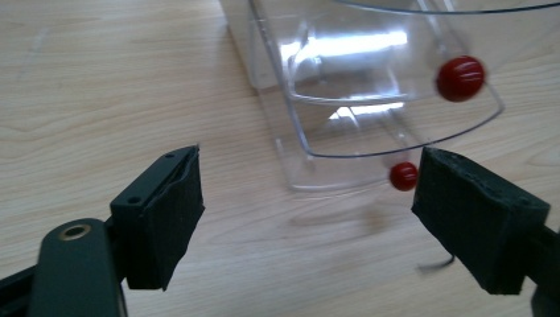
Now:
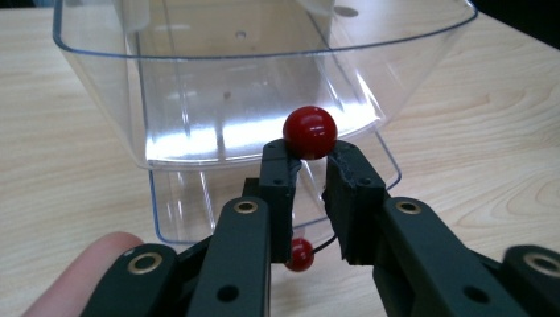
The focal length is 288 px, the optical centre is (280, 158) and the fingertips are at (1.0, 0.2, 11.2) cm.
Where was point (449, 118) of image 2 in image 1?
[513, 67]
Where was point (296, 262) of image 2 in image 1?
[402, 182]
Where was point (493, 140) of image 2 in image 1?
[557, 89]
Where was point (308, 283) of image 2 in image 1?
[390, 206]
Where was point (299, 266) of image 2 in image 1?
[405, 186]
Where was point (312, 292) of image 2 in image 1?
[395, 213]
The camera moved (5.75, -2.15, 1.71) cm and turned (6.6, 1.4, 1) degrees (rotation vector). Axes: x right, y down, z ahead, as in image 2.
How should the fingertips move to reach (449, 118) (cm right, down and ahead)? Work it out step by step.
Match in image 1: (513, 67)
Lens distortion: small
With the camera's turn undone = (513, 67) rotated by (-6.6, -1.4, -1) degrees = (494, 100)
Shift in x = 494 - 449 = 45 px
Pixels from centre = 494 - 280 = 214 px
Depth = (focal length × move right - pixels from centre × move ahead) / shift = (288 × 5.75 - 214 × 1.71) / 45 = (1656 - 365.94) / 45 = 1290.06 / 45 = 28.7 cm
Right of the camera ≈ 17.1 cm
Down from the camera ≈ -4.1 cm
From the fingertips = (right, down, depth) - fingertips = (17.1, -4.1, 28.7) - (1.0, 0.2, 11.2) = (16.1, -4.3, 17.5) cm
Between the fingers? no
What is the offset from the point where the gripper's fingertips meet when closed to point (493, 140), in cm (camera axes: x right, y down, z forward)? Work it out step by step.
Match in image 1: (557, 89)
Lens distortion: small
With the camera's turn undone = (557, 89) rotated by (-6.6, -1.4, -1) degrees = (537, 120)
Shift in x = 537 - 493 = 44 px
Pixels from centre = 537 - 280 = 257 px
Depth = (focal length × move right - pixels from centre × move ahead) / shift = (288 × 5.75 - 257 × 1.71) / 44 = (1656 - 439.47) / 44 = 1216.53 / 44 = 27.6 cm
Right of the camera ≈ 20.7 cm
Down from the camera ≈ -1.8 cm
From the fingertips = (right, down, depth) - fingertips = (20.7, -1.8, 27.6) - (1.0, 0.2, 11.2) = (19.7, -2.0, 16.4) cm
Between the fingers? no
